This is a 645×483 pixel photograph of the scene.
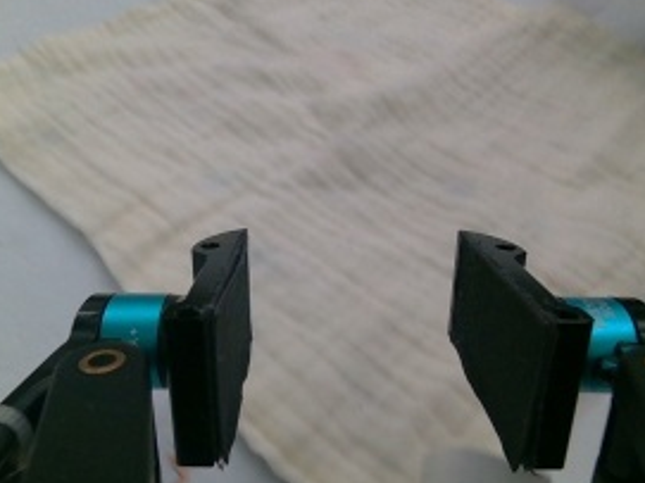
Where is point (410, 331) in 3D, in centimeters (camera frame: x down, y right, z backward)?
(3.0, 2.9, -17.4)

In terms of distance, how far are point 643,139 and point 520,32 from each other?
101 millimetres

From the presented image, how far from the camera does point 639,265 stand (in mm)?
199

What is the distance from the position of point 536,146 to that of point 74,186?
203 millimetres

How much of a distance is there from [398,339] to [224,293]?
102 mm

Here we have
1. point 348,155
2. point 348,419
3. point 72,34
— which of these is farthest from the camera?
point 72,34

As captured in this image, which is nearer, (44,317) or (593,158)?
(44,317)

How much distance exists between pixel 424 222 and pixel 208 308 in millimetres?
145

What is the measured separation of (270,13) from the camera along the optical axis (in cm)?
30.9

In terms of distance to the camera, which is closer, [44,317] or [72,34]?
[44,317]

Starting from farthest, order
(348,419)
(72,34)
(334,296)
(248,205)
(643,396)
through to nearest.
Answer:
(72,34), (248,205), (334,296), (348,419), (643,396)

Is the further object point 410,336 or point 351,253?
point 351,253

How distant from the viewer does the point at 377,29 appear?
0.301 m

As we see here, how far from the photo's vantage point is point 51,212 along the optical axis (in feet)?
0.648

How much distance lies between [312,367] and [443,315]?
50 mm

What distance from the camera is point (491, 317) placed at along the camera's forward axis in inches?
3.49

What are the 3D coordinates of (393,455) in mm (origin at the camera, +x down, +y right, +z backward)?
(61, 20, -147)

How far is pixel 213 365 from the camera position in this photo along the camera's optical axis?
0.241 ft

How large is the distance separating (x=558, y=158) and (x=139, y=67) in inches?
8.24

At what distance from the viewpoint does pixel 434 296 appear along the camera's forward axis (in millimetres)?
184

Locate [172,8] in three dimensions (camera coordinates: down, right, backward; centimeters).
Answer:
(-13.9, -9.0, -30.5)

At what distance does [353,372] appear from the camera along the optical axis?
6.42 inches

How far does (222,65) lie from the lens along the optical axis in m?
0.269
